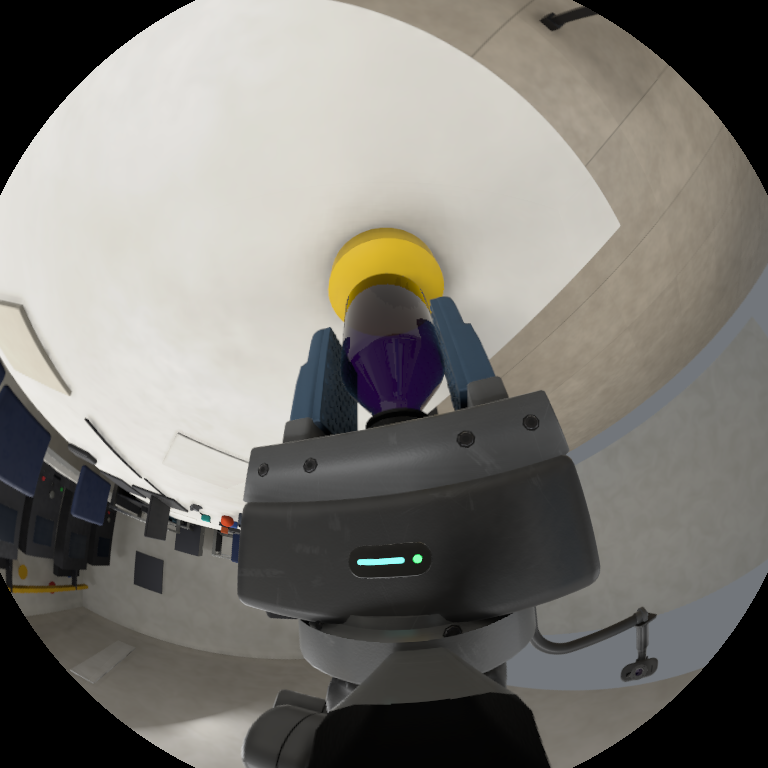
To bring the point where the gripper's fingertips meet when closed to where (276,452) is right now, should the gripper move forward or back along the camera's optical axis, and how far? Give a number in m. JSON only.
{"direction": "back", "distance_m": 0.055}

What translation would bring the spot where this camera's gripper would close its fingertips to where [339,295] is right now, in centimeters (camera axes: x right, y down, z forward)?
(-3.1, -3.4, 2.6)

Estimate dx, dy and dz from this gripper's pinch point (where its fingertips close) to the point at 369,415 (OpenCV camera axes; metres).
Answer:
(-0.021, 0.061, 0.188)

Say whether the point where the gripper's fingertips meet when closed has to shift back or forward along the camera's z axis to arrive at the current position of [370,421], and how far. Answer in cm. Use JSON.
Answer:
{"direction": "back", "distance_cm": 3.6}

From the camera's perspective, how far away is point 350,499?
60 mm

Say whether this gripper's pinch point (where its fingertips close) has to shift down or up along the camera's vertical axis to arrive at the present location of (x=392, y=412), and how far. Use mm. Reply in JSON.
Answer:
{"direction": "down", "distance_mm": 32}

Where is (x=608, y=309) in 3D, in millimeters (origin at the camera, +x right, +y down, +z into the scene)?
(1359, -451, 1097)

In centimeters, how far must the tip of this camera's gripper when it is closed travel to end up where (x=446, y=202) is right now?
9.9

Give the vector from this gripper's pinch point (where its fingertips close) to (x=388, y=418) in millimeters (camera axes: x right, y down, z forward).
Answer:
(-1, 34, -41)

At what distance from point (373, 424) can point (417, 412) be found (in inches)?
0.64

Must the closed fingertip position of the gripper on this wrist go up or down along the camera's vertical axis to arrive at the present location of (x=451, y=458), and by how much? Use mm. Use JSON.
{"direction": "down", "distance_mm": 40}

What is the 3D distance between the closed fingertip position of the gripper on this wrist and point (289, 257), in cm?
9.7

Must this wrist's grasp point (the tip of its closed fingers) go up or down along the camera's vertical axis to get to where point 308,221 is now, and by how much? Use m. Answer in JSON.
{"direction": "up", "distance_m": 0.081}

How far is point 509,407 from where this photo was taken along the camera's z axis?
0.062 meters

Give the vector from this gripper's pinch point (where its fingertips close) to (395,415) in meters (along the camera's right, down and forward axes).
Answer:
(0.001, 0.033, -0.039)

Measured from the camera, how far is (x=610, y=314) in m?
1.126

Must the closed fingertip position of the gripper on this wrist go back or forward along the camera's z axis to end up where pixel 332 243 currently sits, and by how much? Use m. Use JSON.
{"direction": "forward", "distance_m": 0.021}

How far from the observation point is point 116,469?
23.47 inches
